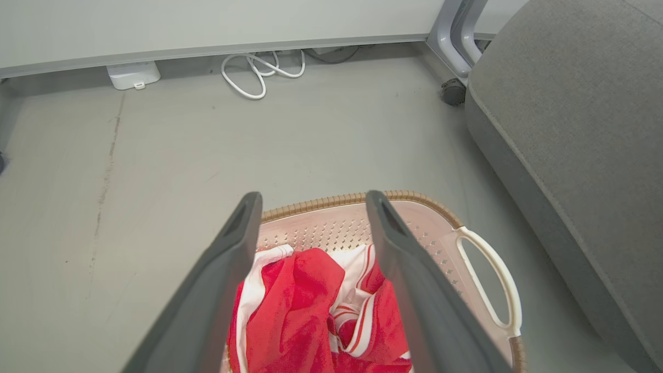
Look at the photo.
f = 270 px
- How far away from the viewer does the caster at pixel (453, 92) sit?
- The camera is 652 millimeters from the caster at pixel (453, 92).
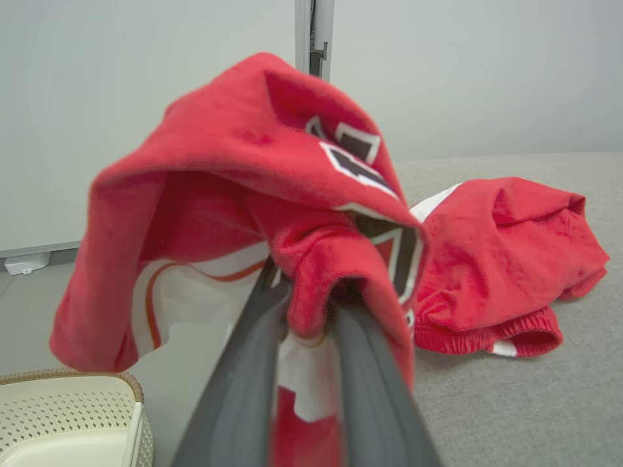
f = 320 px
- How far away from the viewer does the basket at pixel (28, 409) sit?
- The camera is 453 millimeters from the basket at pixel (28, 409).
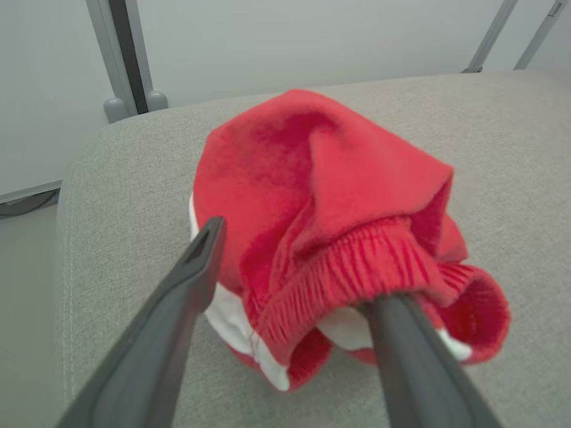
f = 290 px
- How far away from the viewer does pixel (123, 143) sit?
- The camera is 304 millimeters from pixel (123, 143).
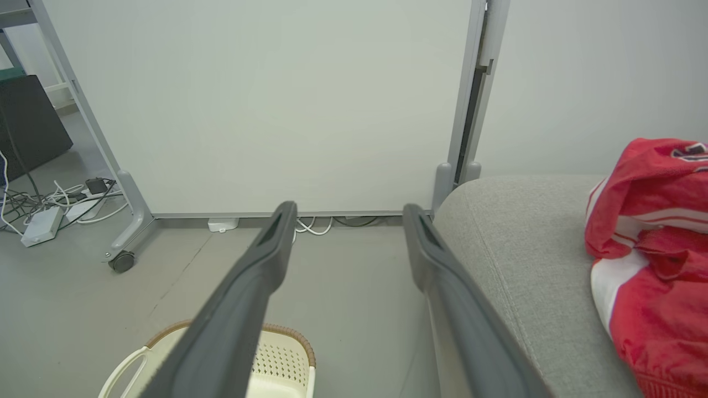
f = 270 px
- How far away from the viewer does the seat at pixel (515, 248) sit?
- The camera is 325 millimeters from the seat at pixel (515, 248).
